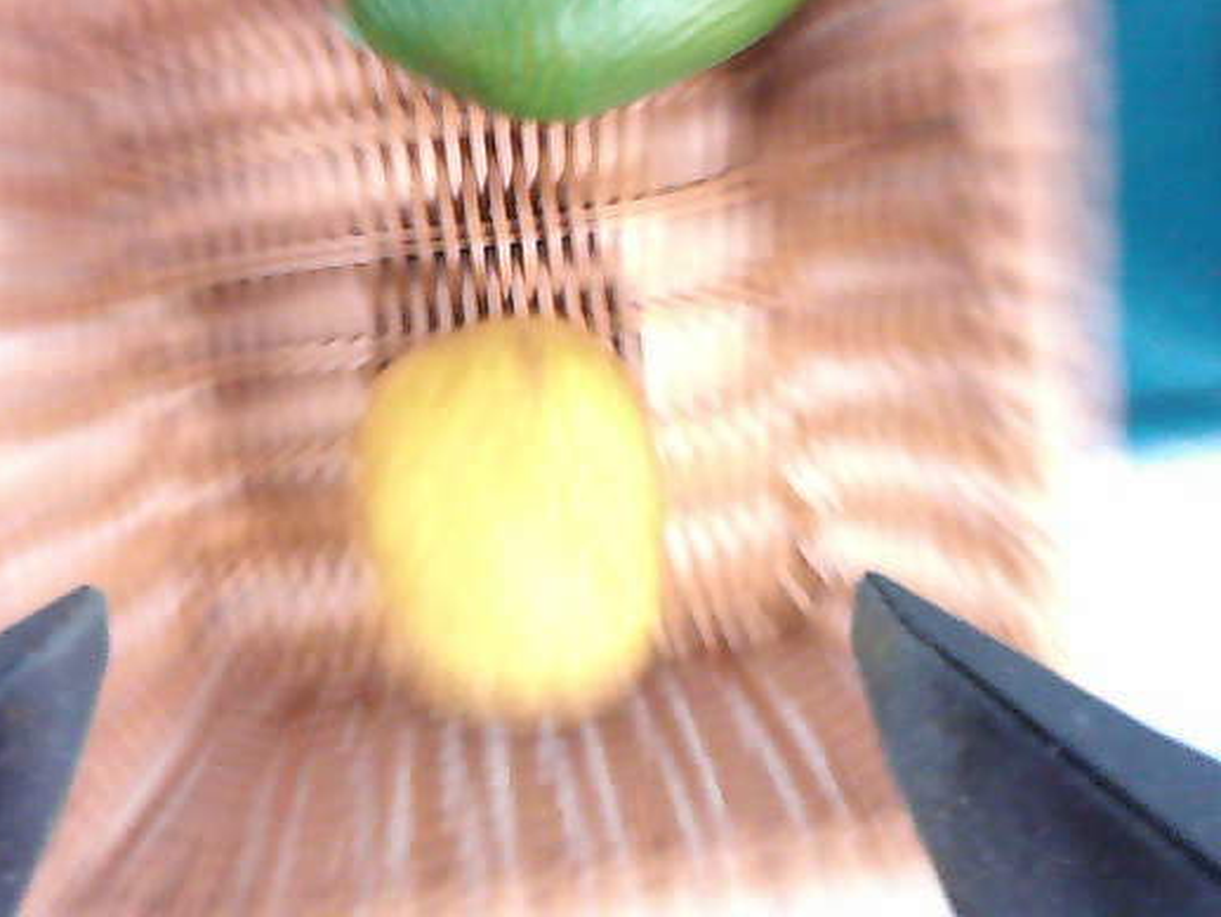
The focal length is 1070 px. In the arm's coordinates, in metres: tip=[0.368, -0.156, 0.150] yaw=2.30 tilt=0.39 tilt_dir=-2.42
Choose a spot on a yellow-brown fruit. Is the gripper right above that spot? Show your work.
Yellow-brown fruit: pixel (515, 519)
Spot straight below the gripper: (489, 532)
Offset right in the picture: about 0.005 m
Offset up in the picture: about 0.002 m
Picture right, in the arm's axes = (cos(yaw), sin(yaw)) = (cos(2.30), sin(2.30)) = (-0.666, 0.746)
Picture up, in the arm's axes = (-sin(yaw), cos(yaw)) = (-0.746, -0.666)
Move = offset right * picture right + offset up * picture up = 0.005 * (-0.666, 0.746) + 0.002 * (-0.746, -0.666) = (-0.005, 0.002) m
Goal = tip + move = (0.368, -0.156) + (-0.005, 0.002) = (0.363, -0.154) m
Length of the move = sqrt((-0.005)^2 + 0.002^2) = 0.005 m
Lined up (within 0.02 m)? 0.005 < 0.02, so yes
